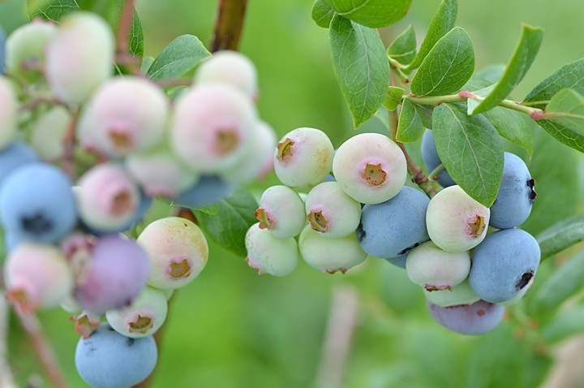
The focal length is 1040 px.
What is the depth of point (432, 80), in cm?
19.1
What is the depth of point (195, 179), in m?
0.143
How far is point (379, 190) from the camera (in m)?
0.184
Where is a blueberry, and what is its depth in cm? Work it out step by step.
Location: (513, 195)
Opposite edges: (506, 228), (519, 157)
Size in the image = sqrt((519 - 506)**2 + (228 - 157)**2) = 72 px
True size ~ 1.3 cm
Distance from the camera = focal length * true size / size in the image = 1040 * 1.3 / 72 = 18.8 cm
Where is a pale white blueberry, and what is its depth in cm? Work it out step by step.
Location: (370, 168)
Opposite edges: (337, 151), (403, 185)
Size in the image = sqrt((403 - 337)**2 + (185 - 151)**2) = 74 px
True size ~ 1.3 cm
Distance from the camera = focal length * true size / size in the image = 1040 * 1.3 / 74 = 18.3 cm
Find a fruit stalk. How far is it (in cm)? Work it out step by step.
Location: (409, 161)
Opposite edges: (389, 110), (430, 197)
Size in the image = sqrt((430 - 389)**2 + (197 - 110)**2) = 96 px
True size ~ 1.8 cm
Distance from the camera = focal length * true size / size in the image = 1040 * 1.8 / 96 = 19.5 cm
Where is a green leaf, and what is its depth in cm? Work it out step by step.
Location: (359, 67)
Opposite edges: (348, 19), (371, 116)
Size in the image = sqrt((371 - 348)**2 + (116 - 19)**2) = 100 px
True size ~ 1.8 cm
Distance from the camera = focal length * true size / size in the image = 1040 * 1.8 / 100 = 18.7 cm
